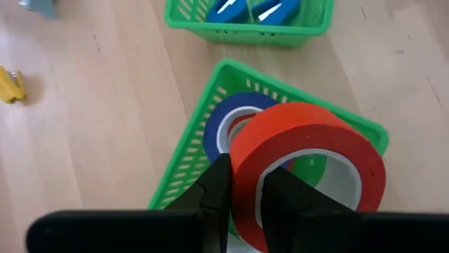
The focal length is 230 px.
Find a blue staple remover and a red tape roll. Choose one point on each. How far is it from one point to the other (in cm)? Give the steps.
Blue staple remover: at (229, 11), depth ≈ 19.0 cm
Red tape roll: at (293, 130), depth ≈ 7.9 cm
Difference in the image plane ≈ 9.9 cm
Depth difference = 19.0 - 7.9 = 11.1 cm
Straight-line distance = √(difference in the image plane² + depth difference²) = √(9.9² + 11.1²) = 14.9 cm
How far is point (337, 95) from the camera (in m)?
0.19
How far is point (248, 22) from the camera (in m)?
0.20
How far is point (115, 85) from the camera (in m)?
0.24
